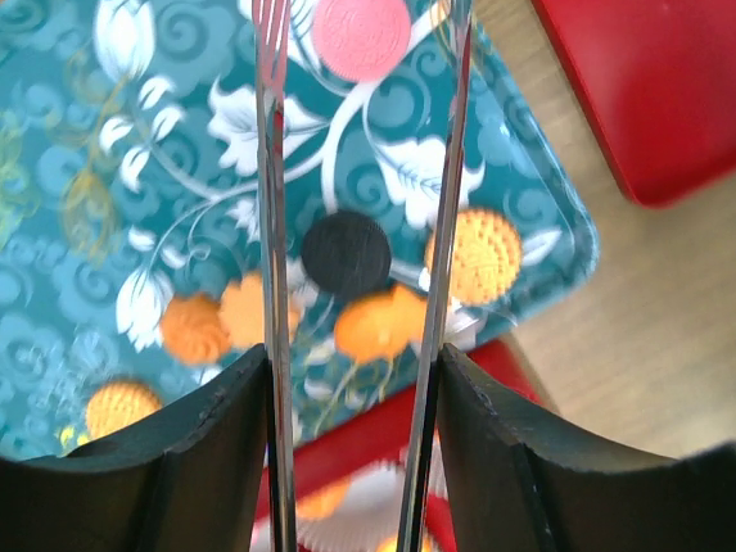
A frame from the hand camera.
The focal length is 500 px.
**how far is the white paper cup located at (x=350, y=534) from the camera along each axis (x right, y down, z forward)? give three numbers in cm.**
[-0.5, 14.0, 29.2]

